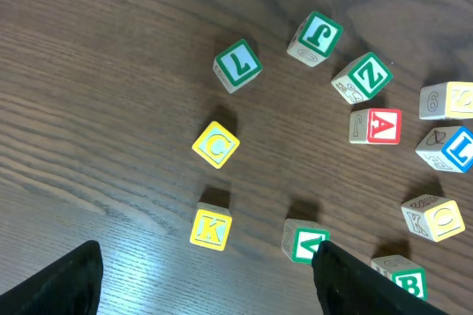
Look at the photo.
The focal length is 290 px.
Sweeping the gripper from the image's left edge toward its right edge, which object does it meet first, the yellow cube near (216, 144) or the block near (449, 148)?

the yellow cube

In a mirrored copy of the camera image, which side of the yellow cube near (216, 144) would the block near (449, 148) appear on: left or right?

left

